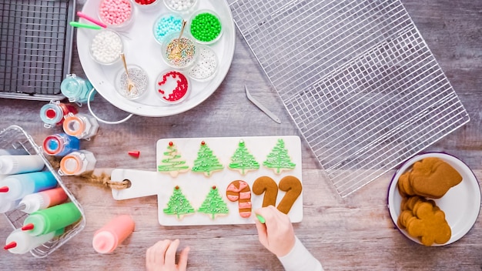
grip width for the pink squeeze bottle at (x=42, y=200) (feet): 0.1
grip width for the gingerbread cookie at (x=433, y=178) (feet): 0.3
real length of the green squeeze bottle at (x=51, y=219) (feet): 0.4
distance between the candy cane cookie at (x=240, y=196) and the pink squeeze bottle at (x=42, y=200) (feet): 1.4
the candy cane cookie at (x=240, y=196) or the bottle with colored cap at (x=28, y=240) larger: bottle with colored cap
